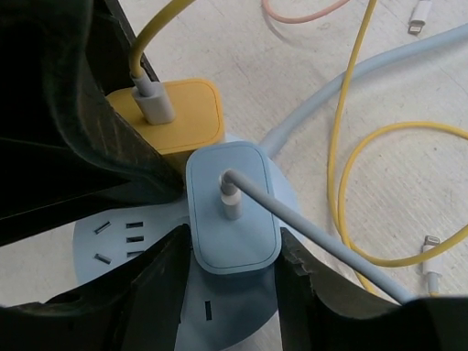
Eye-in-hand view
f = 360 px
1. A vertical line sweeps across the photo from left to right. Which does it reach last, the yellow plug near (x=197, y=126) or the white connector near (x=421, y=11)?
the white connector
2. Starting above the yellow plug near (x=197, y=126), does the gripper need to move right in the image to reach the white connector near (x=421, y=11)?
yes
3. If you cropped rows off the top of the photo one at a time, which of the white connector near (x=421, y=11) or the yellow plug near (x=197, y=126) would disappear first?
the white connector
